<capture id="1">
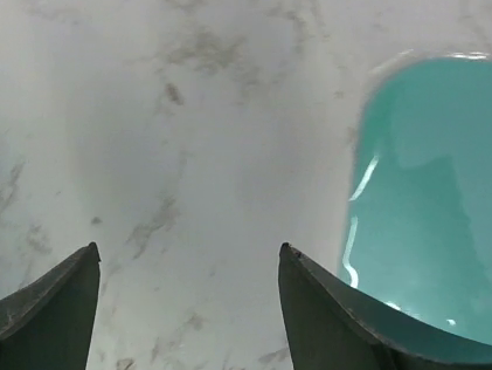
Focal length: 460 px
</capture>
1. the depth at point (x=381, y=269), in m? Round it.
0.23
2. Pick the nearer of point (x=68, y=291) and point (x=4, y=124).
point (x=68, y=291)
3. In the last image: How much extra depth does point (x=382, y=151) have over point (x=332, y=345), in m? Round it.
0.13
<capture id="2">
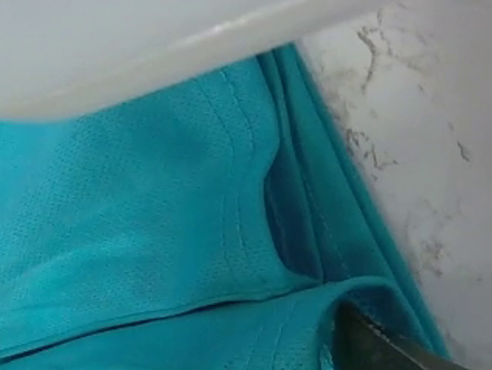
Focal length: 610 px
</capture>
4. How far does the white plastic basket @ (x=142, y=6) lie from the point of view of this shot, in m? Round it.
0.05
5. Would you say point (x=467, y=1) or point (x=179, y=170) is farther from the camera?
point (x=179, y=170)
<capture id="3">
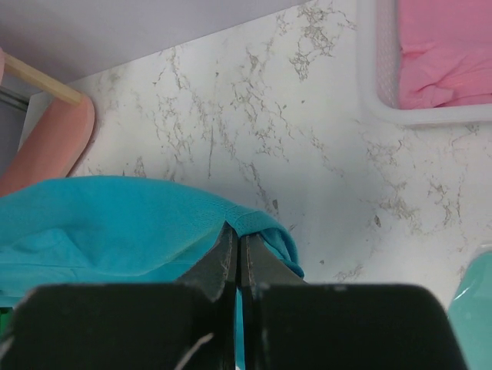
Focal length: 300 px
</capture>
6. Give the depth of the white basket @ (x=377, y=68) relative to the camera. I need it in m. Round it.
0.29
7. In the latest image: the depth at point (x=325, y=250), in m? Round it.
0.36
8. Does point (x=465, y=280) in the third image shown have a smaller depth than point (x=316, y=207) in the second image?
nope
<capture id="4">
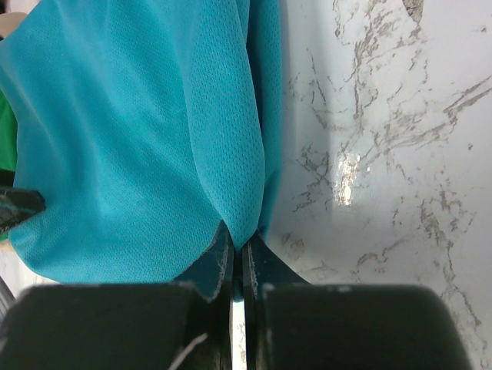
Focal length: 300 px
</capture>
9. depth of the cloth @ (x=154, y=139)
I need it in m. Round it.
0.16
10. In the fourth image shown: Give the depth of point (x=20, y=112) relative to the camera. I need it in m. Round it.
0.20
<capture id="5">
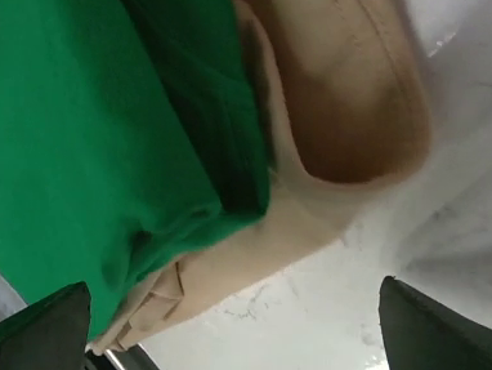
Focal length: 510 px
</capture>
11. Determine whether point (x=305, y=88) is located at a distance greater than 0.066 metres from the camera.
yep
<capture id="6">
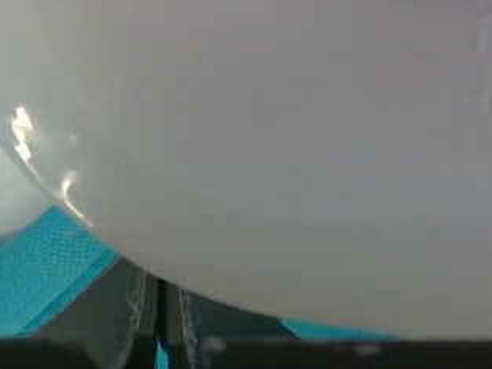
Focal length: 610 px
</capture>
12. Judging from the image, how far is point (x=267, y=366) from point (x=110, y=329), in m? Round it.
0.05
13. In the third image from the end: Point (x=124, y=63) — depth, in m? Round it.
0.16
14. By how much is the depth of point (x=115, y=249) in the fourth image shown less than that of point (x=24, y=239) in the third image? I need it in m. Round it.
0.16
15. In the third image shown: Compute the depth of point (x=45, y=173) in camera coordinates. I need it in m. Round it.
0.62
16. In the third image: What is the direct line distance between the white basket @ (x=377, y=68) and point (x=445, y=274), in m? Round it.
0.22
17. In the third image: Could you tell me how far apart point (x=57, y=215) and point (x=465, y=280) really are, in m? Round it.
0.44
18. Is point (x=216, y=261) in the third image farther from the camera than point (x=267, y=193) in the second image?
nope
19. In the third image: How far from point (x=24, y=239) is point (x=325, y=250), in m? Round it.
0.34
